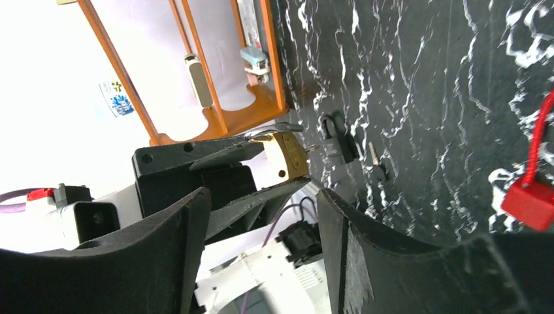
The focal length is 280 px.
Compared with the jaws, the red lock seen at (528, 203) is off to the right.
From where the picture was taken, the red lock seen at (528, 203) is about 8.8 inches away.
